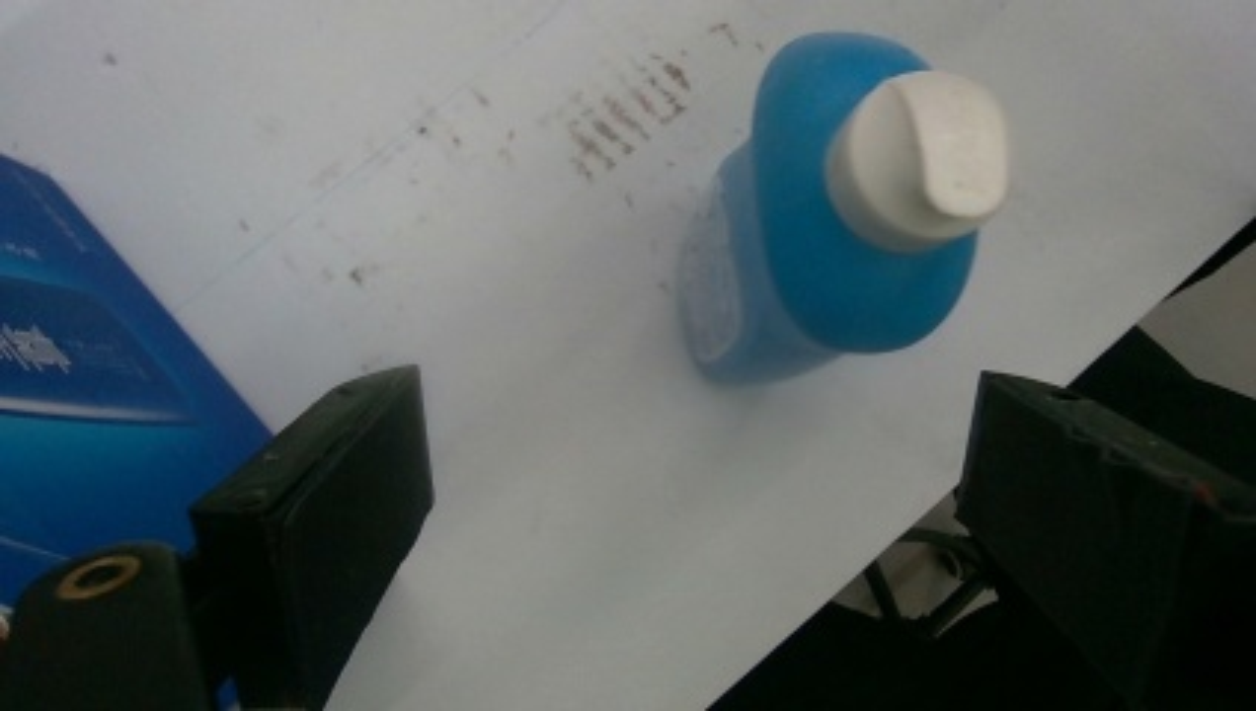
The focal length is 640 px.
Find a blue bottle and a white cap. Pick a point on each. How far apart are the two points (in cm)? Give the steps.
Blue bottle: at (860, 185), depth ≈ 11.9 cm
White cap: at (916, 149), depth ≈ 11.1 cm
Gap in the image plane ≈ 0.8 cm
Depth gap = 11.9 − 11.1 = 0.8 cm
Total distance = √(gap in the image plane² + depth gap²) = √(0.8² + 0.8²) = 1.1 cm
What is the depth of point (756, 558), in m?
0.299
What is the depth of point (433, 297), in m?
0.299
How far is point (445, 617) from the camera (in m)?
0.290
